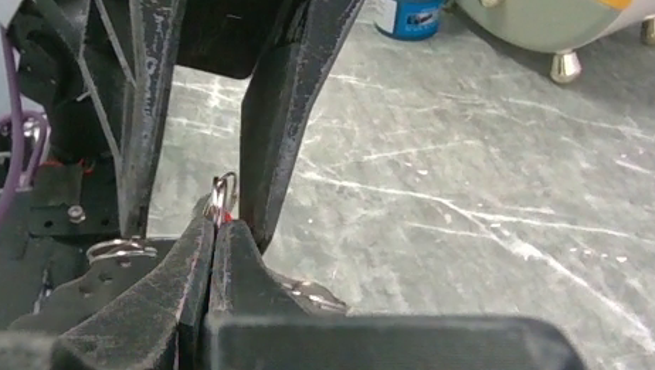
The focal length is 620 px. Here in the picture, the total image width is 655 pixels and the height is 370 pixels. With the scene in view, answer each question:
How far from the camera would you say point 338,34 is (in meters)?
0.168

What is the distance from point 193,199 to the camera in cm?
45.4

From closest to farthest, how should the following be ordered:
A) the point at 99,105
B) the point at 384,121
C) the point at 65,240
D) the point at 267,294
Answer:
the point at 267,294
the point at 99,105
the point at 65,240
the point at 384,121

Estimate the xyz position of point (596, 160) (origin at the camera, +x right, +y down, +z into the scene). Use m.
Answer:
(0.208, -0.020, 0.513)

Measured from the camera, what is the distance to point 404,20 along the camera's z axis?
1.989ft

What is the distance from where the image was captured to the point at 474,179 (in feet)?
1.607

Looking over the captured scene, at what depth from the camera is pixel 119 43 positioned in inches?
6.75

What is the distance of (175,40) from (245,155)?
0.137 feet

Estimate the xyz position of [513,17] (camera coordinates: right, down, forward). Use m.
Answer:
(0.166, -0.152, 0.574)

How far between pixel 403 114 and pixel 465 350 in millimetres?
513

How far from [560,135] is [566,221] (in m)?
0.099

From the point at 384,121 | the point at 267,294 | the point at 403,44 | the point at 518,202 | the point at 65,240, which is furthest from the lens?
the point at 403,44

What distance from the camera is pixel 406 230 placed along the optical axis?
44.9 cm

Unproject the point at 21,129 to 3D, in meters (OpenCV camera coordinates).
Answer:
(-0.226, -0.041, 0.428)

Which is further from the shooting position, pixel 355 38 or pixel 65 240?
pixel 355 38

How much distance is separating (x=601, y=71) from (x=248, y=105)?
50.2 cm

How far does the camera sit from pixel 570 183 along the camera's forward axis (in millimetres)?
494

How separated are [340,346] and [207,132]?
0.488 m

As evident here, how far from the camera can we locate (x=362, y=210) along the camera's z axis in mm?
459

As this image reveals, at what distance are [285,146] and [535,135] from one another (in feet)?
1.346

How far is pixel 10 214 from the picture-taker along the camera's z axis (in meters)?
0.423

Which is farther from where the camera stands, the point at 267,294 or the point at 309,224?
the point at 309,224

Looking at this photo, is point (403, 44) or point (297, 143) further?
point (403, 44)
